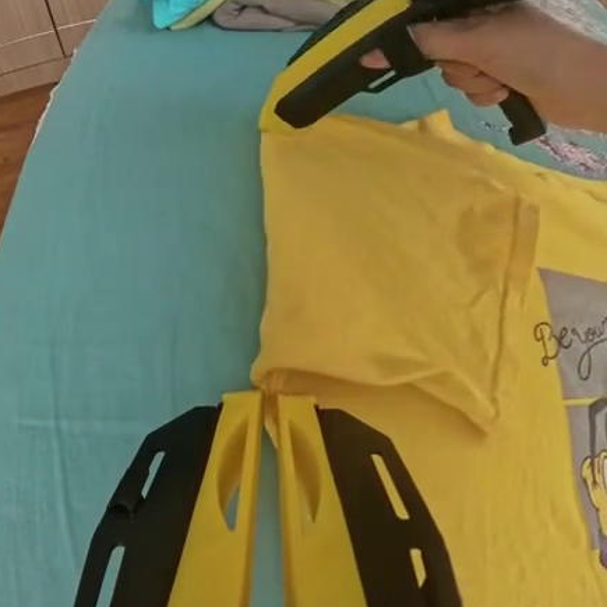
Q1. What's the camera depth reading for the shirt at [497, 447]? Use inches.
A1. 6.9

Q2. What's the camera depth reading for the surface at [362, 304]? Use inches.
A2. 7.8

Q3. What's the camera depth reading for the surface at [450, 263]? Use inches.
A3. 8.5

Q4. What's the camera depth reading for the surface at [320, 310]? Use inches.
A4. 7.7

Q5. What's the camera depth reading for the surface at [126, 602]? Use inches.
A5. 2.0

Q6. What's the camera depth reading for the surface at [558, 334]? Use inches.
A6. 8.4

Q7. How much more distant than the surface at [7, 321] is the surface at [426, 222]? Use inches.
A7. 2.1

